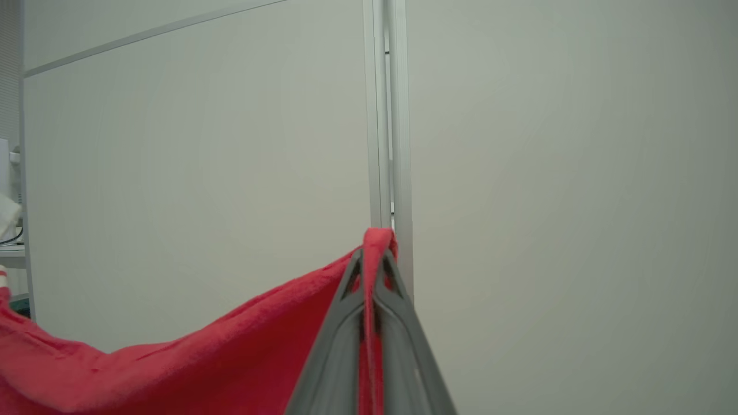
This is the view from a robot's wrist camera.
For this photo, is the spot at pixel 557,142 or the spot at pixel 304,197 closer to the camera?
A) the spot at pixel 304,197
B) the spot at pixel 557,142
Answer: B
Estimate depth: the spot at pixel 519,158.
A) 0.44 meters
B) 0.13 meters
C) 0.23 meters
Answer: A
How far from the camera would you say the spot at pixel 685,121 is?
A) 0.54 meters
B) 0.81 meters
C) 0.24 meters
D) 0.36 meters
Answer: D
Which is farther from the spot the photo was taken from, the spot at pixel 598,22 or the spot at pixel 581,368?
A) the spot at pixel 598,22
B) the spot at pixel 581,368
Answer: B
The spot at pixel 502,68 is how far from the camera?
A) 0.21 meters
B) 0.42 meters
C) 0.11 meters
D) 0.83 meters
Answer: B
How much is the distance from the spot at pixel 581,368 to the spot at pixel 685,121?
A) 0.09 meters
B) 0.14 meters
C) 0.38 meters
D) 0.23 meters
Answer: C
